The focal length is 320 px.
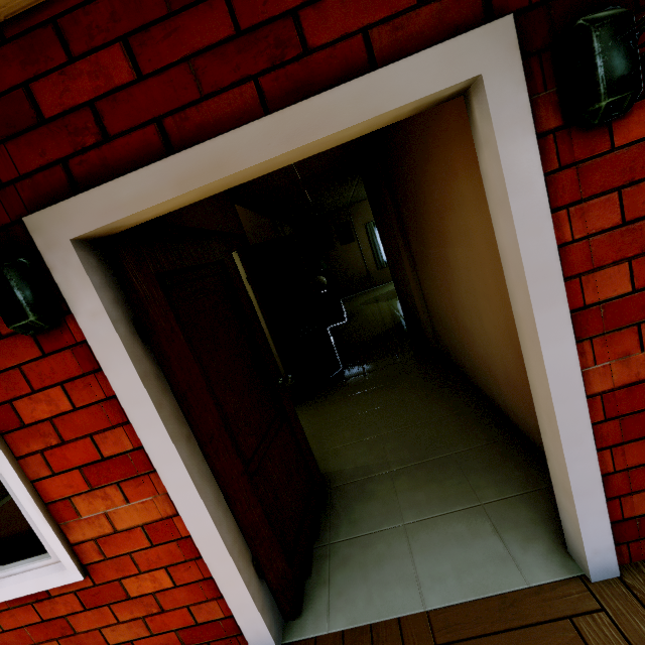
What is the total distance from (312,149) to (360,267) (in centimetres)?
997

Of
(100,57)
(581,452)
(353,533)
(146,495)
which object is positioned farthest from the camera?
(353,533)

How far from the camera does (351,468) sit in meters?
2.72

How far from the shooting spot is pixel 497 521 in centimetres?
186

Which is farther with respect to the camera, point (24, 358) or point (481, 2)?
point (24, 358)

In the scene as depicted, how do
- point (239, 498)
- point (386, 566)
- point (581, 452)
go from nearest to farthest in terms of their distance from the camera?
point (581, 452) → point (239, 498) → point (386, 566)

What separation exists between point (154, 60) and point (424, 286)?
3.28m

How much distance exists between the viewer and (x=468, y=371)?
3.20 m

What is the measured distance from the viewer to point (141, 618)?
1.63 m

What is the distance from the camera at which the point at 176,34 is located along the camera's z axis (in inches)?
41.2

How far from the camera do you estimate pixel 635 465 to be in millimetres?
1348

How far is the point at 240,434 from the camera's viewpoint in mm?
1778

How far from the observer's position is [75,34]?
1055 mm

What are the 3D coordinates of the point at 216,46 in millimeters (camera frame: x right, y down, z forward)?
(-346, -898, 1051)

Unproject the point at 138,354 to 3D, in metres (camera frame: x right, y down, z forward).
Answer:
(-0.75, 0.13, 1.32)

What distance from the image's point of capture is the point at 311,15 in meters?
1.02

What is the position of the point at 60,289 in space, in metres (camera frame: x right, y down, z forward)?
(-0.98, -0.12, 1.21)

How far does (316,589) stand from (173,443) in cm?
127

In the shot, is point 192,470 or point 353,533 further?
point 353,533

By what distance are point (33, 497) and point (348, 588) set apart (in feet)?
5.36

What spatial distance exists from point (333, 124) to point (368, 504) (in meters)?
2.32

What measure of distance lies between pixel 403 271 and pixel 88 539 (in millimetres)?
4368

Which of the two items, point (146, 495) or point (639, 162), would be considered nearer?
point (639, 162)
